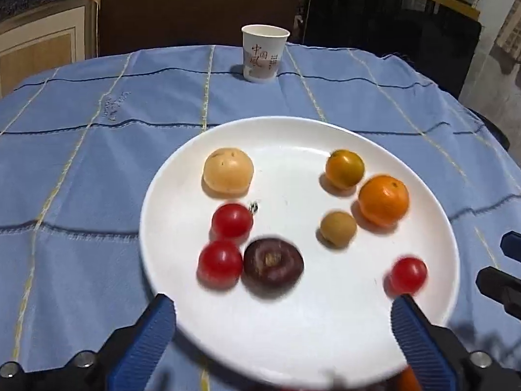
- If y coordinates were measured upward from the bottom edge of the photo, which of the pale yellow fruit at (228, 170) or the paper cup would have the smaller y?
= the pale yellow fruit
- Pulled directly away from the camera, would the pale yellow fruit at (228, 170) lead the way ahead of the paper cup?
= no
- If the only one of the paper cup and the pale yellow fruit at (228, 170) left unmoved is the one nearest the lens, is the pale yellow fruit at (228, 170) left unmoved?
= yes
